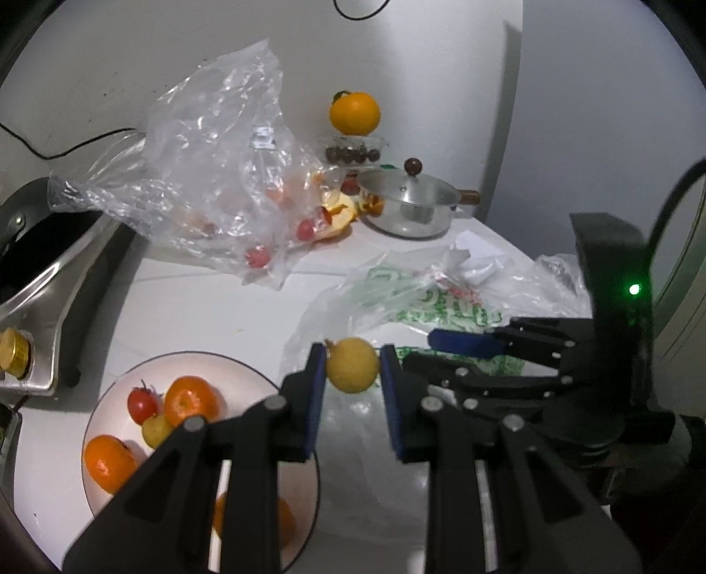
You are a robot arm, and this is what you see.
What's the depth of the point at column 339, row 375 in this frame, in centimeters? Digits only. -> 11.1
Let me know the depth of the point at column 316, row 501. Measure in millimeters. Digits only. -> 109
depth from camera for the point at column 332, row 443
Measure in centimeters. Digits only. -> 16.3
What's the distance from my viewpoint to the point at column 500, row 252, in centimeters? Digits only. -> 27.6
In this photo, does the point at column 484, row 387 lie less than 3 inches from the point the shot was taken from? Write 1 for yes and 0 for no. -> 0
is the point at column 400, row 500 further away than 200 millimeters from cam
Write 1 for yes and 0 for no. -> 0
